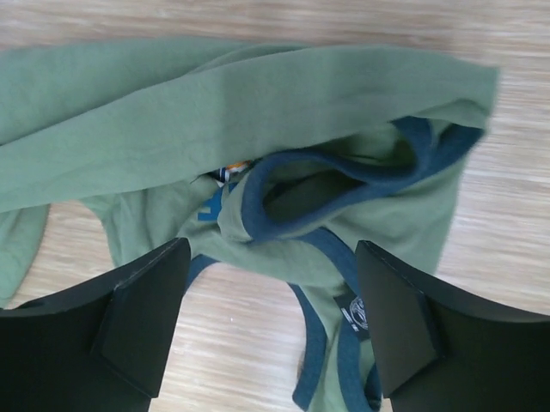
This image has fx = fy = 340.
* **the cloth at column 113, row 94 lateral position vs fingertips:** 10.2 cm left.
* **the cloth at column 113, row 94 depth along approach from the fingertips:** 11.0 cm.
